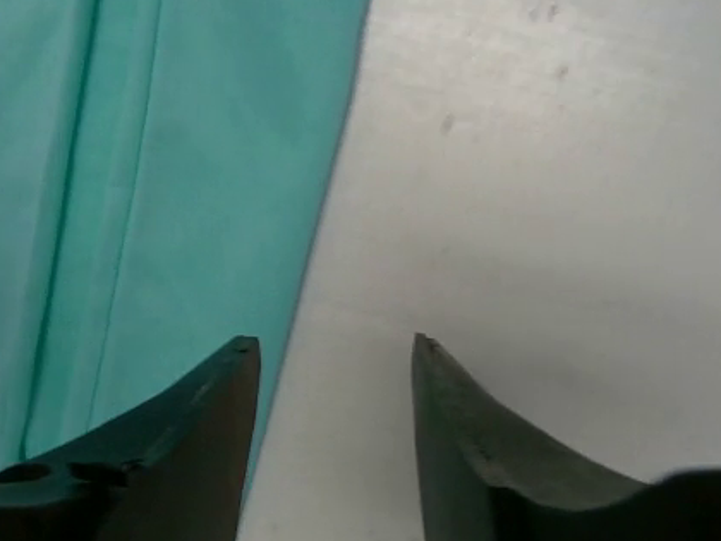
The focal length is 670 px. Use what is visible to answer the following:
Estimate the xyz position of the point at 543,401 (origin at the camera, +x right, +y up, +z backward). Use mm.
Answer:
(75, -53, -273)

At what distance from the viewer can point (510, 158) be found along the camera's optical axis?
0.26 meters

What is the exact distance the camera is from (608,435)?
0.885 ft

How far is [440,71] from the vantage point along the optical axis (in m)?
0.26

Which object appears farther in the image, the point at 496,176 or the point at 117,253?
the point at 117,253

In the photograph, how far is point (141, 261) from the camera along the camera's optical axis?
29.6 centimetres

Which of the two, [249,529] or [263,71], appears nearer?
[263,71]

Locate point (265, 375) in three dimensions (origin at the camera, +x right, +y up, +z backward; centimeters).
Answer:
(-4.2, -4.6, -29.6)

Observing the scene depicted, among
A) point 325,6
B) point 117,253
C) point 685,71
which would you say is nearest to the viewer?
point 685,71

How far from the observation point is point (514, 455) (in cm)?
8.3

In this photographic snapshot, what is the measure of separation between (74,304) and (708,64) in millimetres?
278

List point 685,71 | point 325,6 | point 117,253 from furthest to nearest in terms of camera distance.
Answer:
point 117,253
point 325,6
point 685,71

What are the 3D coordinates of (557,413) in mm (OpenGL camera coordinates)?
(80, -58, -273)

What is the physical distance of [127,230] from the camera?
29.5 centimetres

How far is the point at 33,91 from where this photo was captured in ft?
0.95

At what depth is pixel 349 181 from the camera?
0.903 ft

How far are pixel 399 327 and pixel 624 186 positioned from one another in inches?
4.09

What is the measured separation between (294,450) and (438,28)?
0.19 metres

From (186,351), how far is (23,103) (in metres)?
0.13

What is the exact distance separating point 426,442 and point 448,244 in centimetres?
16.7

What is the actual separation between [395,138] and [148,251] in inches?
4.67

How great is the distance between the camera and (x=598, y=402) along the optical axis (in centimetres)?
26.9

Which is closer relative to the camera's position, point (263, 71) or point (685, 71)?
point (685, 71)
